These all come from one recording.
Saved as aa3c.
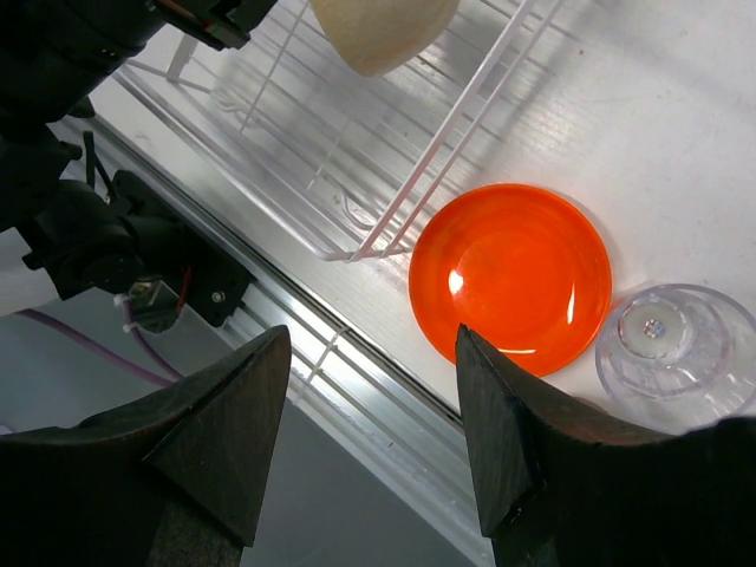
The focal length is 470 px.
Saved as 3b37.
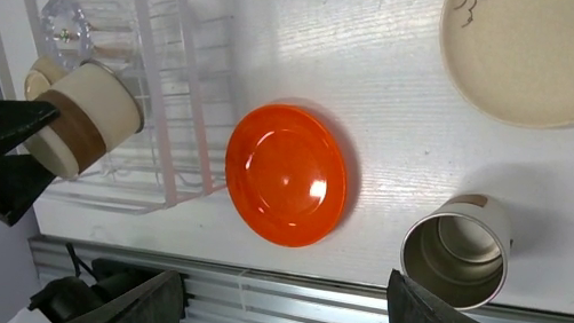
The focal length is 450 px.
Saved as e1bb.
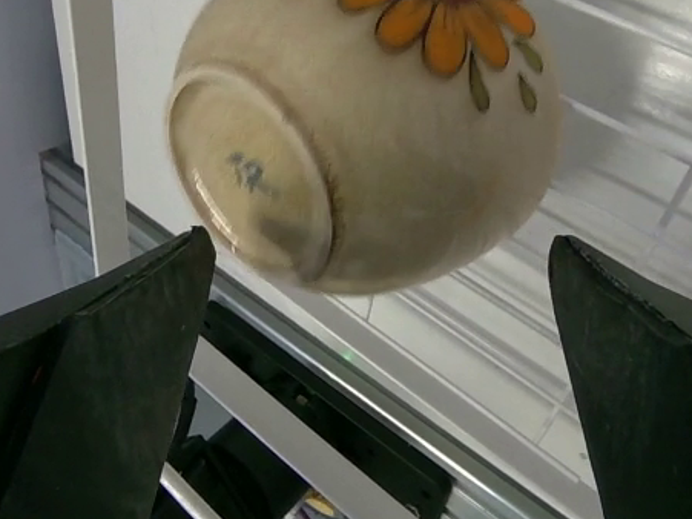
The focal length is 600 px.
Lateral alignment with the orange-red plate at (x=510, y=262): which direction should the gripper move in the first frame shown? right
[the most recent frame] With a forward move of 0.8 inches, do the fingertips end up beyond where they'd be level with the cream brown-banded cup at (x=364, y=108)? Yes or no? yes
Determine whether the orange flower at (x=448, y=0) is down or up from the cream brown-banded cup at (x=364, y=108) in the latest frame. up
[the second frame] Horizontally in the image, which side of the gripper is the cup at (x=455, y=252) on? right
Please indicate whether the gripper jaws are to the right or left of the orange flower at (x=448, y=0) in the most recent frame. left
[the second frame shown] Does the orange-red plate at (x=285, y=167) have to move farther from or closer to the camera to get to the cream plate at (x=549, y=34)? closer
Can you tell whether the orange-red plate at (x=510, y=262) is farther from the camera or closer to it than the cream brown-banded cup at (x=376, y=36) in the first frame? farther
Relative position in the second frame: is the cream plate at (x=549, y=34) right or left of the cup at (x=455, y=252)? right
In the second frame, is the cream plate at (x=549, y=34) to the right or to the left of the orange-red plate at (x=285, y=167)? right
